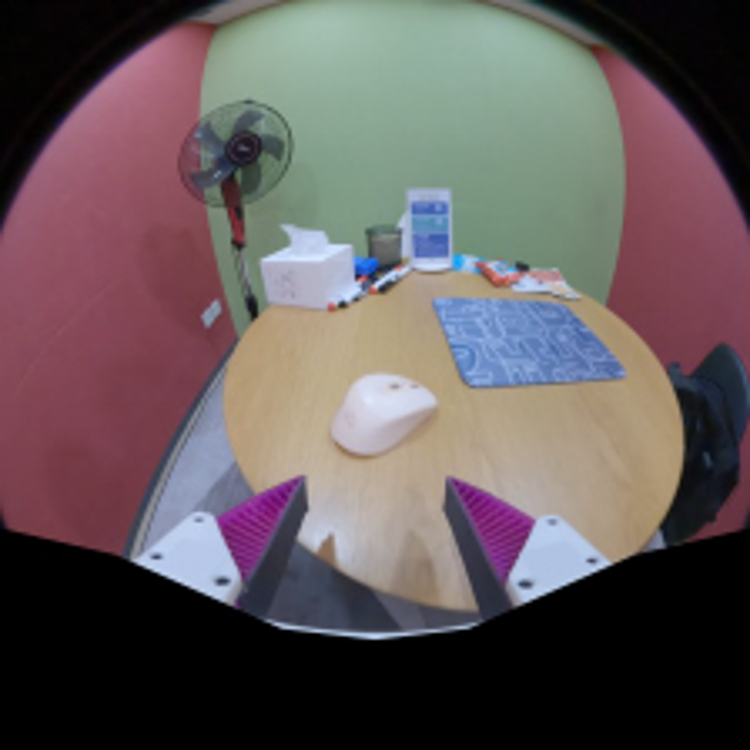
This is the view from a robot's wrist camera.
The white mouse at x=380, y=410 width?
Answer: 9.3 centimeters wide.
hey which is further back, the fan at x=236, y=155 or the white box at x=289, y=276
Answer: The fan, by depth.
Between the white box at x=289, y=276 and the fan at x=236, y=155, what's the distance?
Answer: They're about 65.0 centimeters apart.
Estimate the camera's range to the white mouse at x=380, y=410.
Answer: The white mouse at x=380, y=410 sits about 26.6 centimeters away.
